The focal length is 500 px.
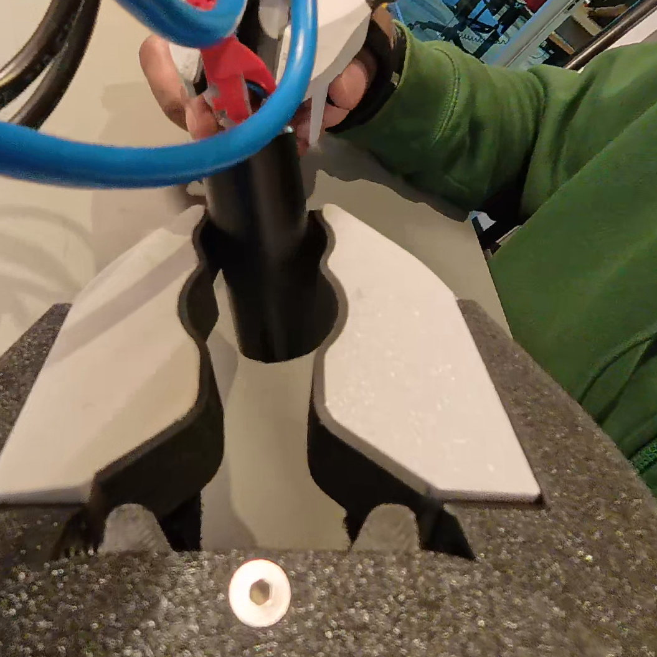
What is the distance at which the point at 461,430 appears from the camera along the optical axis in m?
0.076

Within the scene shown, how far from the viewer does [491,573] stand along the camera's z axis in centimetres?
6.2

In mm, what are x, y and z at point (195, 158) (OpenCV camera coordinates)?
(-20, -25, 69)

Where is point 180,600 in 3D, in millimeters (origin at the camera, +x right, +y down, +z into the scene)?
(-15, 26, 52)

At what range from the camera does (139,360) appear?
0.079m

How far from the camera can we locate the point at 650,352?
0.899ft

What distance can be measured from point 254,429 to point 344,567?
14.6 cm

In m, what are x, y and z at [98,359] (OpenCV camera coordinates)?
(-0.038, 0.005, 0.078)

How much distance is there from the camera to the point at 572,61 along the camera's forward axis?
70.1cm

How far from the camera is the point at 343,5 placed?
15.7cm

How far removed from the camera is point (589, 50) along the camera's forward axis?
0.689 m

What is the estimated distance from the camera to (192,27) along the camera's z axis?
6.5 centimetres

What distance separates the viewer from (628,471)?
0.244 ft
